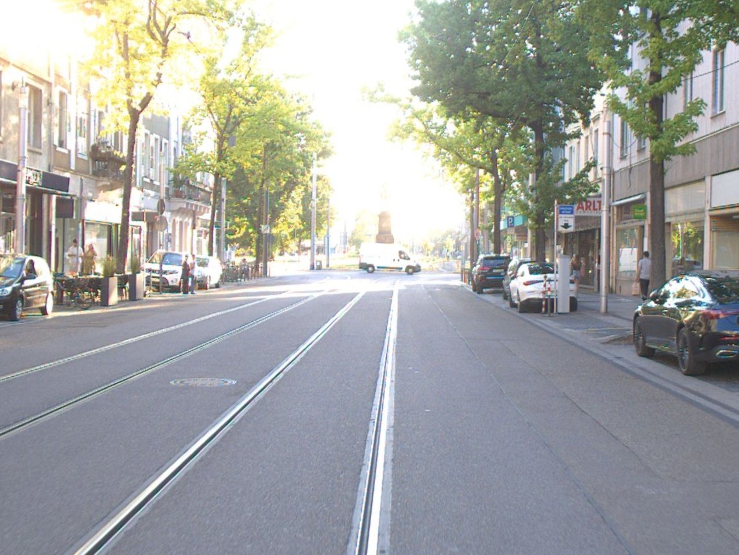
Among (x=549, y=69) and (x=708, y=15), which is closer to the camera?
(x=708, y=15)

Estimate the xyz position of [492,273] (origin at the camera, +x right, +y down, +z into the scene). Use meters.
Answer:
(5.82, -0.16, 49.58)

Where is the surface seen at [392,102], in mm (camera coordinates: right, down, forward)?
(1168, -8569, 54155)

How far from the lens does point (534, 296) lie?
105 feet

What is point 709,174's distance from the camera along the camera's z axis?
31.1m

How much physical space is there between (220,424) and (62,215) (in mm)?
33349

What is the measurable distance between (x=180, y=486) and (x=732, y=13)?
1726 cm

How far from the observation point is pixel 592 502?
6731 millimetres

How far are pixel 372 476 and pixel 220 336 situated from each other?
12.7 meters

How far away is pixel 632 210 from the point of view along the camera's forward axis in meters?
45.1

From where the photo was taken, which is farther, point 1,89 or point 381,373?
point 1,89

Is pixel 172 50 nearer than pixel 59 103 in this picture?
Yes

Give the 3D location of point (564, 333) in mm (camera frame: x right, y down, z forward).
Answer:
(4257, 1172, 22875)

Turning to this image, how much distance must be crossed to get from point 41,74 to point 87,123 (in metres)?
6.60

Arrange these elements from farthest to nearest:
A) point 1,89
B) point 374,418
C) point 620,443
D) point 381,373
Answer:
1. point 1,89
2. point 381,373
3. point 374,418
4. point 620,443

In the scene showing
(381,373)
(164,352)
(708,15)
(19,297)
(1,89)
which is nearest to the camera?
(381,373)

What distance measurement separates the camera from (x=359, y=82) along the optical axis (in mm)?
53316

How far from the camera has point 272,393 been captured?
1183 centimetres

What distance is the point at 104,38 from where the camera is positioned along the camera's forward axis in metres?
40.2

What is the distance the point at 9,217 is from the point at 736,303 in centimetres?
3018

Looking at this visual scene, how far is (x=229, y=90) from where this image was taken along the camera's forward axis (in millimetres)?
51203

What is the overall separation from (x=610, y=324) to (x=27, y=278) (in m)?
14.0

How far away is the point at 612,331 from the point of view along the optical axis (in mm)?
23294
